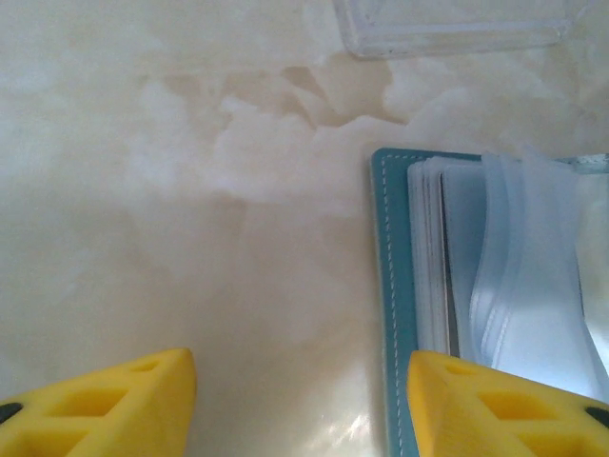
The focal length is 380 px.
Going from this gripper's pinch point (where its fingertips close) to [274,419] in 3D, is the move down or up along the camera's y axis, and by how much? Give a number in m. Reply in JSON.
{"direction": "down", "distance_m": 0.020}

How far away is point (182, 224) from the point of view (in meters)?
0.104

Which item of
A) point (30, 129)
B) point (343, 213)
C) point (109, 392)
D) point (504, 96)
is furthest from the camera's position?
point (504, 96)

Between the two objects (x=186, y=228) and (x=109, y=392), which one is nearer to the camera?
(x=109, y=392)

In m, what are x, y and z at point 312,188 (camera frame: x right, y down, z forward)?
(0.004, -0.013, 0.117)

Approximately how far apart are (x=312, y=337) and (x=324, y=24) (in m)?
0.102

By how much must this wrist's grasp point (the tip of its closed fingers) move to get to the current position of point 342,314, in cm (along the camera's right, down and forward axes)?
(1.3, -0.8, 2.3)

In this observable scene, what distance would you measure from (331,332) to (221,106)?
0.076m

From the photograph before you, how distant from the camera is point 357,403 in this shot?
11.6 centimetres

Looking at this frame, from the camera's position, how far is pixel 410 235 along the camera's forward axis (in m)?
0.121

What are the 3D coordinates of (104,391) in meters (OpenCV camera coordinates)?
(-0.037, 0.031, 0.071)

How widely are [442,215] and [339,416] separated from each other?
0.233 ft

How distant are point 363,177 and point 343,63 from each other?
0.039 m

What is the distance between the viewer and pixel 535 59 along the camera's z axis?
6.13 inches

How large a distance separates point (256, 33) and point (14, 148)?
7.4cm

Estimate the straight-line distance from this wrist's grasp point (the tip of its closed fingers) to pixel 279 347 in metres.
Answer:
0.017

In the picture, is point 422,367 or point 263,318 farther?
point 263,318

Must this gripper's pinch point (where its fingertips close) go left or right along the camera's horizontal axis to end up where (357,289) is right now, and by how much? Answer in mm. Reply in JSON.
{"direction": "right", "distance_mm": 18}

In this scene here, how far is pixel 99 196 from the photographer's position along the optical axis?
9.7 cm

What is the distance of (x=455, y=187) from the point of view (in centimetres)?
12.3

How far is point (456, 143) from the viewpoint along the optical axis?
0.452ft

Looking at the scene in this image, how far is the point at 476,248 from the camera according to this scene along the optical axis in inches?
4.78

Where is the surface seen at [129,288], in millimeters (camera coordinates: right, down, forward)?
(-44, 15, 98)

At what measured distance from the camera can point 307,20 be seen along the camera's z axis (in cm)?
12.2

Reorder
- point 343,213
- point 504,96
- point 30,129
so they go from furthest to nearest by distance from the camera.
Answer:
point 504,96 → point 343,213 → point 30,129

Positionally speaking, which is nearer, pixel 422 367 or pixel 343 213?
pixel 422 367

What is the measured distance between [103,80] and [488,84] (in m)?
0.137
